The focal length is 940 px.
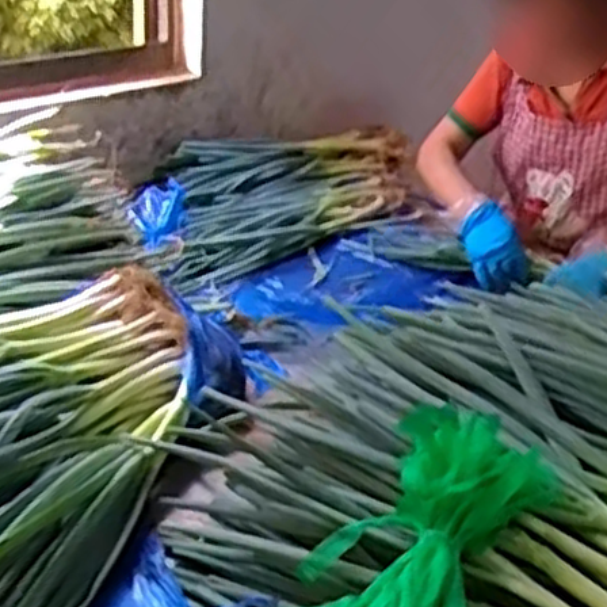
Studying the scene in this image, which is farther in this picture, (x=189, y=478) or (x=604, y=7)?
(x=604, y=7)

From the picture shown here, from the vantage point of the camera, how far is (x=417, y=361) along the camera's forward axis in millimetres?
1131

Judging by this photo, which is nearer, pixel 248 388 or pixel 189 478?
pixel 189 478

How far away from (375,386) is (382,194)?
96.0cm

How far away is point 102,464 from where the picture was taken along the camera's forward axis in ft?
3.149

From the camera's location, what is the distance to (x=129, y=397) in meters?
1.100

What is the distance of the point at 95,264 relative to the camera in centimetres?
146.6

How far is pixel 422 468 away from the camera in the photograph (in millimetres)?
876

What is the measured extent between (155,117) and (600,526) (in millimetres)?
1400

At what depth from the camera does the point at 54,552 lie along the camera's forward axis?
847mm

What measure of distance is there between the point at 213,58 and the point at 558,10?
0.753 metres

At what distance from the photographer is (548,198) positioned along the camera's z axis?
5.986 feet

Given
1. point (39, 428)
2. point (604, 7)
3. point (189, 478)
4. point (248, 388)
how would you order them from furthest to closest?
point (604, 7)
point (248, 388)
point (189, 478)
point (39, 428)

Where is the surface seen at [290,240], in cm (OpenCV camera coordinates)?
(-2.7, -11.4, 178.8)

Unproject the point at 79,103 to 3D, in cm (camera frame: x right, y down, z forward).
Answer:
(-42.6, -37.4, 181.0)

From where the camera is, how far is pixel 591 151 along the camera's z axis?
1750 mm

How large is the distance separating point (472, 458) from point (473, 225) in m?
0.879

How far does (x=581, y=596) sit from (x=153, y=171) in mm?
1370

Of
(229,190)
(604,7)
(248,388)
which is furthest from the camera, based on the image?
(229,190)

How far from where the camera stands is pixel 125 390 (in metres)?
1.098

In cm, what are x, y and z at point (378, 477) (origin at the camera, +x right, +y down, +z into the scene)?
(7.6, 17.6, 94.6)

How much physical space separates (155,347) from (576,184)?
0.952 m

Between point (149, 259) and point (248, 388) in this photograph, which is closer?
point (248, 388)
